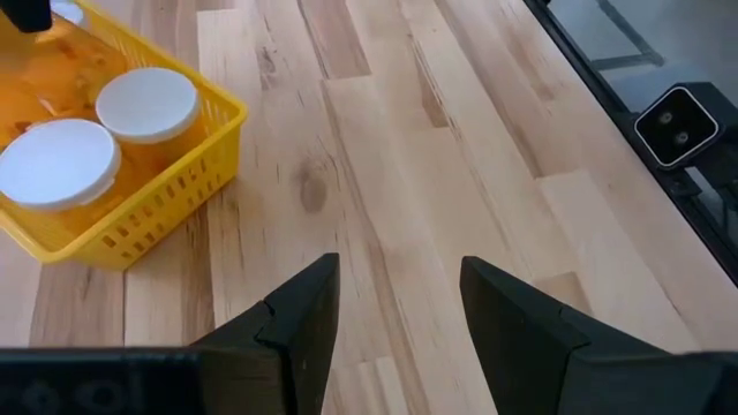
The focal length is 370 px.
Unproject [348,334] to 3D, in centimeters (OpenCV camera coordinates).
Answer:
(-1.2, 6.7, 20.1)

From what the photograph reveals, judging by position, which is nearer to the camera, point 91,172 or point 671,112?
point 91,172

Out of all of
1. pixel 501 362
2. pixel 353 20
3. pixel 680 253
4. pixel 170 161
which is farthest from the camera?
pixel 353 20

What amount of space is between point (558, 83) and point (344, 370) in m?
0.289

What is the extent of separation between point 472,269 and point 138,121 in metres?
0.163

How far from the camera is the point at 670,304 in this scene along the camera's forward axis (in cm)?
22.6

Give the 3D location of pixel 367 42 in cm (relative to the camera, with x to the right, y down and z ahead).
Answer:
(-0.4, -14.7, 32.3)

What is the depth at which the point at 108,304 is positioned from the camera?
0.197m

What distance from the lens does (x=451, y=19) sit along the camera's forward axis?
35.2 centimetres

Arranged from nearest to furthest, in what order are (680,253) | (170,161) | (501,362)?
(501,362), (170,161), (680,253)

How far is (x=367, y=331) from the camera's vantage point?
0.664ft

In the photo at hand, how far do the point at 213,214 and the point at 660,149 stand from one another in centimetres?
31.0

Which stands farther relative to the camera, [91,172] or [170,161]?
[170,161]

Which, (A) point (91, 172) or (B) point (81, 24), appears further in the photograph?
(B) point (81, 24)

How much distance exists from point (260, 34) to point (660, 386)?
1.136 ft

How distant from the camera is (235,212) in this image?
9.07 inches

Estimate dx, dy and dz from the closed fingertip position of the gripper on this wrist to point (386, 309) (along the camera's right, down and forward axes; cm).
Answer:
(-0.1, 3.6, 10.0)

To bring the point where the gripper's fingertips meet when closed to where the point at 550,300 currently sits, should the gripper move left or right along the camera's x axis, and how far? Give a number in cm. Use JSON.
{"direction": "right", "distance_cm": 2.7}

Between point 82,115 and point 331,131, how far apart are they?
144 mm

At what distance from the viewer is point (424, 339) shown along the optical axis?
0.203 metres

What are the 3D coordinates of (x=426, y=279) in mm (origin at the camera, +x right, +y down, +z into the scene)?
(32, 40, 220)

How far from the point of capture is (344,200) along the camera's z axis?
0.242 m

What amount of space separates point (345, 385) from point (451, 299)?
0.075 meters

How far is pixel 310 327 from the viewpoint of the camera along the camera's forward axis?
7.2cm

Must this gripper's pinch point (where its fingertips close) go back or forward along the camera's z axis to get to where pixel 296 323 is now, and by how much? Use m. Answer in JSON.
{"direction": "back", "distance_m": 0.044}

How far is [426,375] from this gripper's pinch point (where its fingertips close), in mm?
109

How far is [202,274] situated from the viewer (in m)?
0.209
